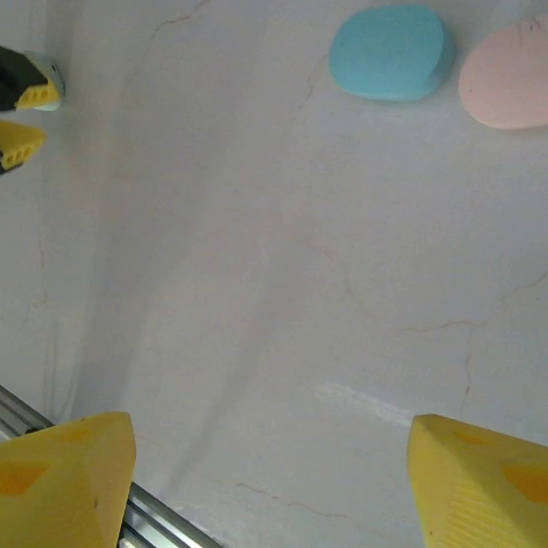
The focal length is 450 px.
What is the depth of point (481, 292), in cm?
21.9
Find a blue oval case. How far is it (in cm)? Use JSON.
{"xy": [393, 51], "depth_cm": 20.9}
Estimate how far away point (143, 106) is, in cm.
36.6
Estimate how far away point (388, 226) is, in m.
0.24
